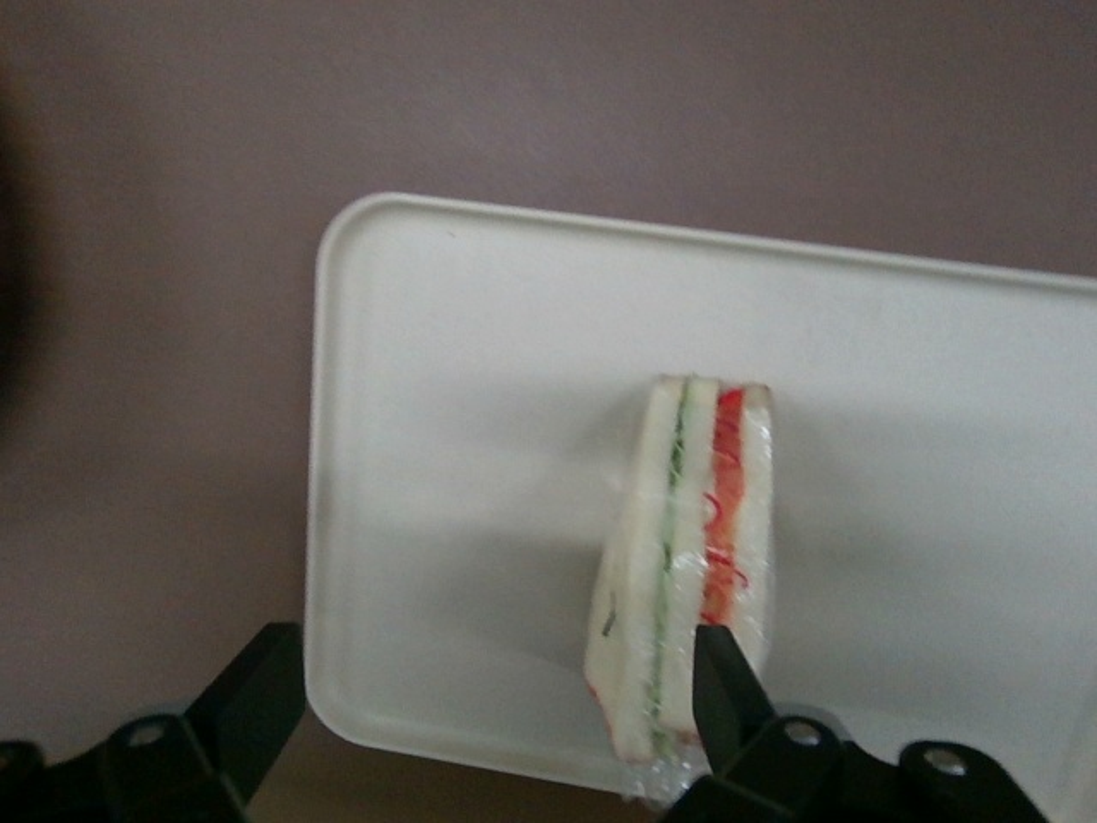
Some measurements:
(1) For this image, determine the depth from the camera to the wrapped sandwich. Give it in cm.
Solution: The distance between the camera and the wrapped sandwich comes out to 23.5 cm.
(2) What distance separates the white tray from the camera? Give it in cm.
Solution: Relative to the camera, the white tray sits at a depth of 29.2 cm.
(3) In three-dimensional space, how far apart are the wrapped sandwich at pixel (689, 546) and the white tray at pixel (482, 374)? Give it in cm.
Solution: The real-world distance between the wrapped sandwich at pixel (689, 546) and the white tray at pixel (482, 374) is approximately 11.7 cm.
